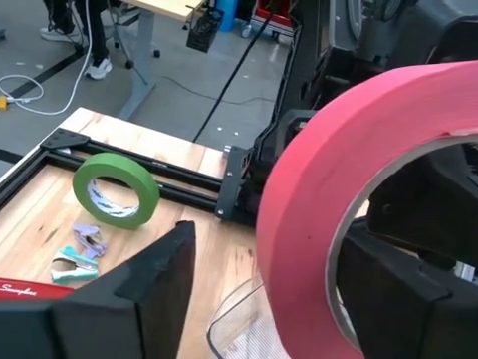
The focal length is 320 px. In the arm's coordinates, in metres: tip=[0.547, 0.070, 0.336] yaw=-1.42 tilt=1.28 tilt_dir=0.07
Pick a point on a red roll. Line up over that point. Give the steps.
Red roll: at (426, 104)
Spot straight below the gripper: (265, 239)
Gap right in the image: about 0.026 m
Gap up in the image: about 0.003 m
Image right, in the arm's axes = (cos(yaw), sin(yaw)) = (cos(-1.42), sin(-1.42)) = (0.150, -0.989)
Image up, in the arm's axes = (-sin(yaw), cos(yaw)) = (0.989, 0.150)
Move = gap right * image right + gap up * image up = 0.026 * (0.150, -0.989) + 0.003 * (0.989, 0.150) = (0.007, -0.025) m
Goal = tip + move = (0.547, 0.070) + (0.007, -0.025) = (0.554, 0.045) m
Length of the move = sqrt(0.007^2 + (-0.025)^2) = 0.026 m
Lined up to begin with (within 0.02 m)? 0.026 >= 0.02, so no
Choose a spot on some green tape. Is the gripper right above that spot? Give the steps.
Green tape: at (106, 165)
Spot straight below the gripper: (265, 239)
Gap right in the image: about -0.135 m
Gap up in the image: about 0.276 m
Image right, in the arm's axes = (cos(yaw), sin(yaw)) = (cos(-1.42), sin(-1.42)) = (0.150, -0.989)
Image up, in the arm's axes = (-sin(yaw), cos(yaw)) = (0.989, 0.150)
Move = gap right * image right + gap up * image up = -0.135 * (0.150, -0.989) + 0.276 * (0.989, 0.150) = (0.253, 0.175) m
Goal = tip + move = (0.547, 0.070) + (0.253, 0.175) = (0.800, 0.245) m
Length of the move = sqrt(0.253^2 + 0.175^2) = 0.308 m
Lined up (within 0.02 m)? 0.308 >= 0.02, so no
